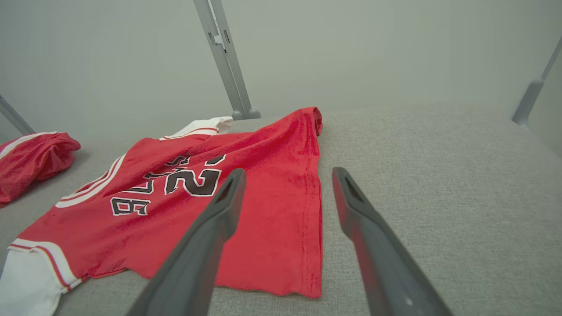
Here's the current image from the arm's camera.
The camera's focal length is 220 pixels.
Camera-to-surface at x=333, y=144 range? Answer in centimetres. 34.8 centimeters
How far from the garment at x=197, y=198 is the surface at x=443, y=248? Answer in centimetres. 28.6 centimeters
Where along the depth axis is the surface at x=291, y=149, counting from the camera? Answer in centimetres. 33.0 centimeters
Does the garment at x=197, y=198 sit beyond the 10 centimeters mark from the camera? yes
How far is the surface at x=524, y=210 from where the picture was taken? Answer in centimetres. 21.2 centimeters
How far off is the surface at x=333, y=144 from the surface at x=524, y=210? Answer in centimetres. 22.9 centimeters
